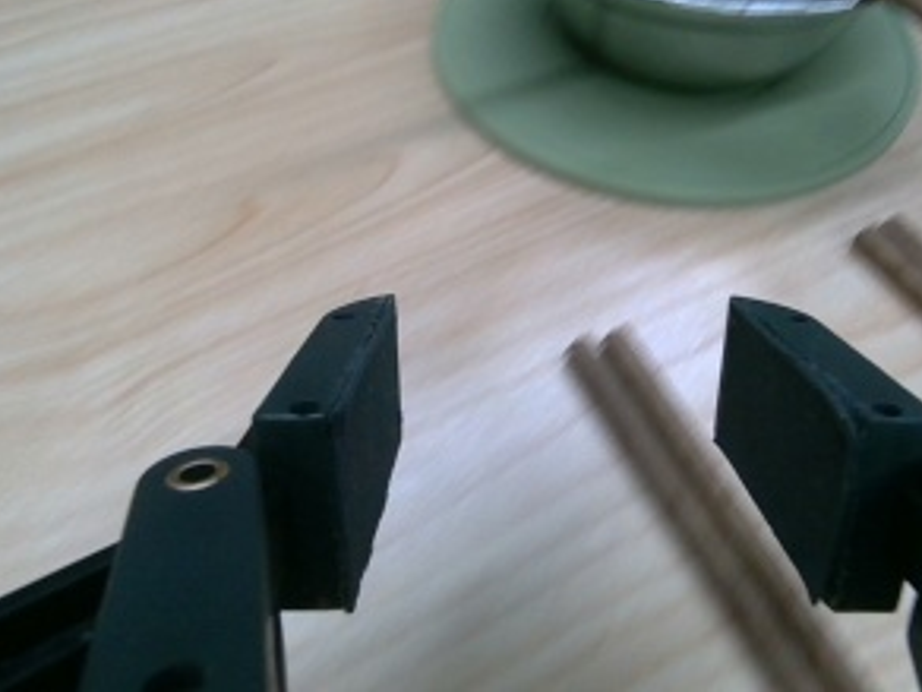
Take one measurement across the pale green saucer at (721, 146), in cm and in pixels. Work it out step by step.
Real span ≈ 14.7 cm
Edge pixels: (436, 48), (900, 126)
Span in the image = √((900 − 436)² + (126 − 48)²) = 471 px
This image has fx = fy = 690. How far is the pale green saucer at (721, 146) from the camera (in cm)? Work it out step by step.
Distance from the camera = focal length × real span ÷ span in the image = 690 × 14.7 ÷ 471 = 21.5 cm
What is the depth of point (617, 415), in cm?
15.1
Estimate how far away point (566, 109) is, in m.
0.209
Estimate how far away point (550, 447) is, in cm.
15.1
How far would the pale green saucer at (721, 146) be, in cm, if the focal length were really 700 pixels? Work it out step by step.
Distance from the camera = focal length × real span ÷ span in the image = 700 × 14.7 ÷ 471 = 21.8 cm
